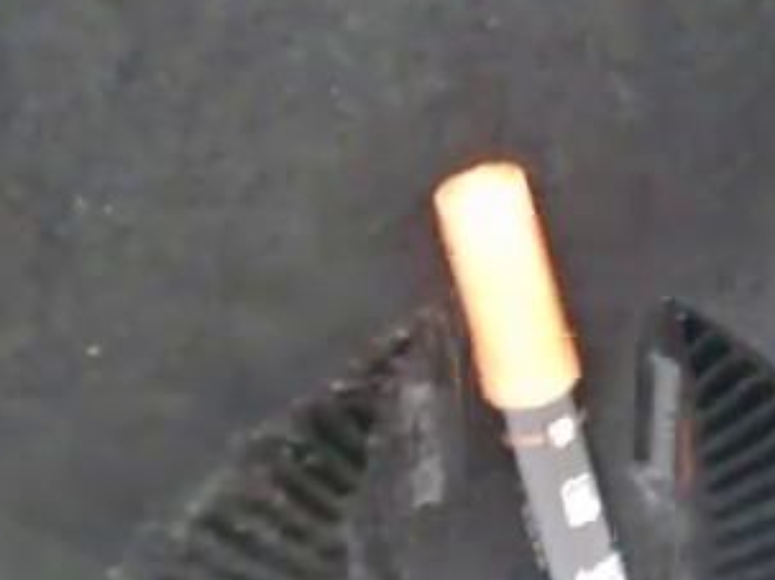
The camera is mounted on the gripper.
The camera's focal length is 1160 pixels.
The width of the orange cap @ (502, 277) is 0.01m.
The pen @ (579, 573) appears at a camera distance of 0.14m.
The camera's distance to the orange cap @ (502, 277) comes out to 0.12m.
